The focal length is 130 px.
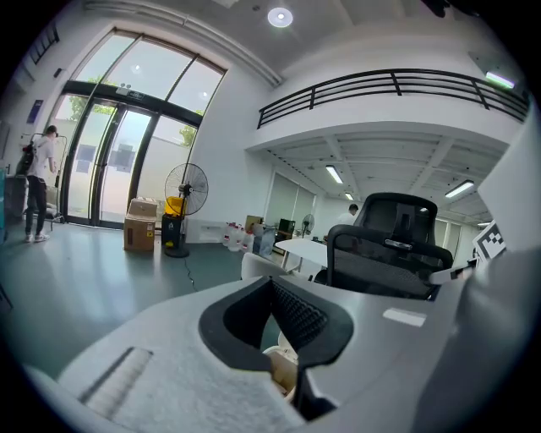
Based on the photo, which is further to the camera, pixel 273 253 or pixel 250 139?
pixel 273 253

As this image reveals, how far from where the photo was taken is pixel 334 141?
2.063 m

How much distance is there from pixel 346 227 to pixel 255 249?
3.028m

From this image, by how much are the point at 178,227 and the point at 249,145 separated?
2.421 metres

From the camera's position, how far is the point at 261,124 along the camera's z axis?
9.833 ft

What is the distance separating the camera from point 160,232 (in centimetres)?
221.9

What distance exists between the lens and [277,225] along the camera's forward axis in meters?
4.549

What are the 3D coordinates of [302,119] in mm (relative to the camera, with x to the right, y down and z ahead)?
(563, -1661, 1884)

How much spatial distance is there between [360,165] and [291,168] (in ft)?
7.620

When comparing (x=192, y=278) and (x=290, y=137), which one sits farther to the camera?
(x=290, y=137)

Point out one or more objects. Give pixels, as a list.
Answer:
- bin [283,362]

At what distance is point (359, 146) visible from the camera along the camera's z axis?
81.82 inches

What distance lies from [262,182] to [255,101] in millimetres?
2415

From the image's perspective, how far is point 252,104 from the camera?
2.875 meters

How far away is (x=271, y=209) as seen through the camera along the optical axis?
4.197 m

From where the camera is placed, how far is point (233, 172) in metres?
2.941

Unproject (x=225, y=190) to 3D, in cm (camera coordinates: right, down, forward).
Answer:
(-103.6, -57.1, 286.1)

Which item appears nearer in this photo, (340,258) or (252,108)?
(340,258)
